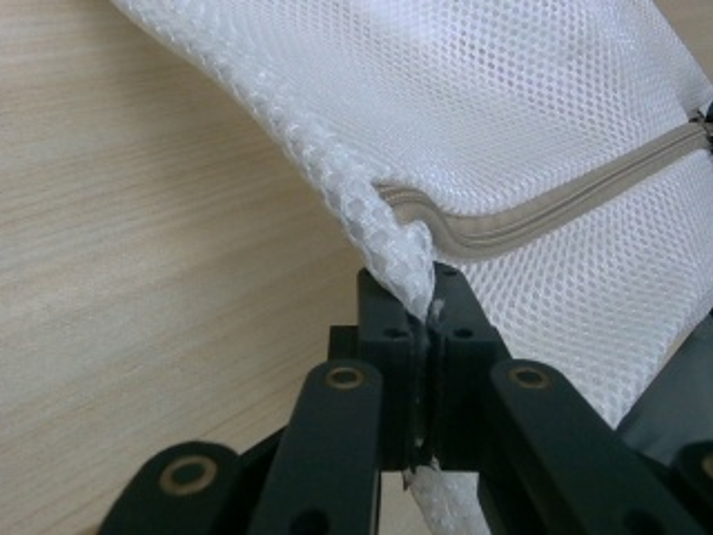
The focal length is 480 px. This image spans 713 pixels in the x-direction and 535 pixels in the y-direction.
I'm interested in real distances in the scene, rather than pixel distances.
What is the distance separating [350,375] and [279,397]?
7.1 centimetres

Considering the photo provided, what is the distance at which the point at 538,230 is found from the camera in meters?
0.178

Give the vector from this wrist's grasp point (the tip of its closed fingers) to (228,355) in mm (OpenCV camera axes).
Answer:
(-48, 18, 21)

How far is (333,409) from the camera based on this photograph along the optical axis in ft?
0.208

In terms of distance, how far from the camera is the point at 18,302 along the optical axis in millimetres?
115

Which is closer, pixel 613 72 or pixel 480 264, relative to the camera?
pixel 480 264

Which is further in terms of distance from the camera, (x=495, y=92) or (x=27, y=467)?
(x=495, y=92)

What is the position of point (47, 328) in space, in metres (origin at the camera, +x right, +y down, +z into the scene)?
(-0.074, 0.015, 0.116)

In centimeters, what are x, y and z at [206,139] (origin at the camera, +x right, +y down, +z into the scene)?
(-4.8, -4.1, 15.5)

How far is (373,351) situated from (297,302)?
0.074m

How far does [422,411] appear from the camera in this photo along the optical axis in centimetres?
8.4

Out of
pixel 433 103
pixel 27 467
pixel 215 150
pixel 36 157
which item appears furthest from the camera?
pixel 433 103

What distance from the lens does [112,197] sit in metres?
0.134

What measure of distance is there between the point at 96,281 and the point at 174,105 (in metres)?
0.063

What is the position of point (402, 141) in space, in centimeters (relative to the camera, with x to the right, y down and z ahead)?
(1.7, -4.6, 17.5)

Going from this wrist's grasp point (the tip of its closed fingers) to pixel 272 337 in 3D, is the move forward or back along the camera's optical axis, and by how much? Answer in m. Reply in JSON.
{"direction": "forward", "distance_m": 0.029}

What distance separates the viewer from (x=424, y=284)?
0.093 m

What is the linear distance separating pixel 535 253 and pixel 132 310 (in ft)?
0.438

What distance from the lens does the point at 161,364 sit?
124mm

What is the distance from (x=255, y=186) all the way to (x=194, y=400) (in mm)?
69

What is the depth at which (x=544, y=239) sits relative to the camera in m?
0.178

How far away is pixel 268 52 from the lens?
0.537 feet

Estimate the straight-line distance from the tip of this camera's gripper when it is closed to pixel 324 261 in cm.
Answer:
5.3

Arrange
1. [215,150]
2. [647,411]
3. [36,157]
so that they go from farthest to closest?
[647,411] > [215,150] > [36,157]

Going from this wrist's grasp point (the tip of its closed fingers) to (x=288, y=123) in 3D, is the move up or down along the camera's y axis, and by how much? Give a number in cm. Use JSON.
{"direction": "up", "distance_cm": 3.7}

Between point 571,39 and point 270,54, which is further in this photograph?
point 571,39

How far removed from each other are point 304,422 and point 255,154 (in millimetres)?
119
